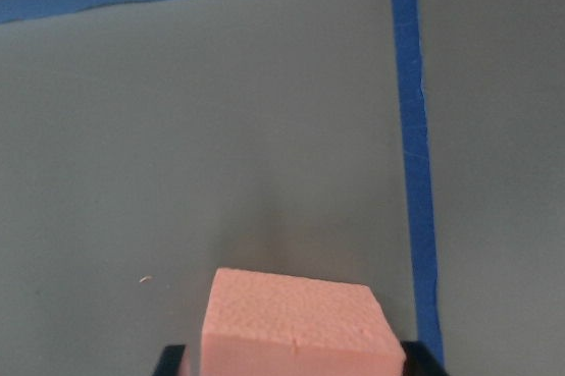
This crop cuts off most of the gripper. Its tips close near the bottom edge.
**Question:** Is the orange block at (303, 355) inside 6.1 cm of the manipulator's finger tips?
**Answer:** Yes

